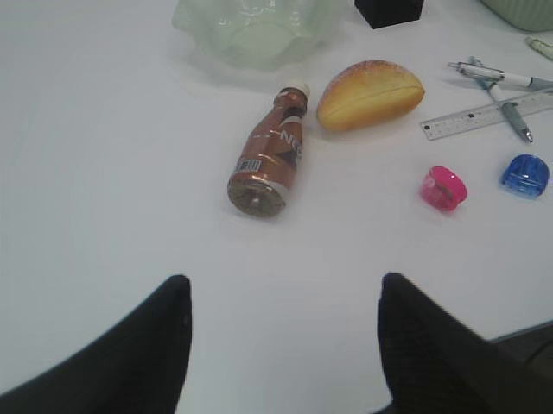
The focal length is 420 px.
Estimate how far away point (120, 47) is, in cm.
60.1
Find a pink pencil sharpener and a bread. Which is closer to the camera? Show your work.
Pink pencil sharpener: pixel (444, 191), depth ≈ 39.2 cm
Bread: pixel (373, 92), depth ≈ 43.8 cm
Compare the depths: 39.2 < 43.8
Answer: pink pencil sharpener
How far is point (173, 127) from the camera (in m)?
0.499
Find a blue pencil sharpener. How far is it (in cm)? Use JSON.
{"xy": [524, 177], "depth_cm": 41.1}
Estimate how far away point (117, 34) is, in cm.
62.2
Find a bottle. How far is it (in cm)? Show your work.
Pixel: (262, 178)
Edge pixels: (248, 139), (301, 157)
Span in pixels = √((301 − 248)² + (157 − 139)²) = 56 px
True span ≈ 5.3 cm
Distance = focal length × true span ÷ span in pixels = 420 × 5.3 ÷ 56 = 39.8 cm
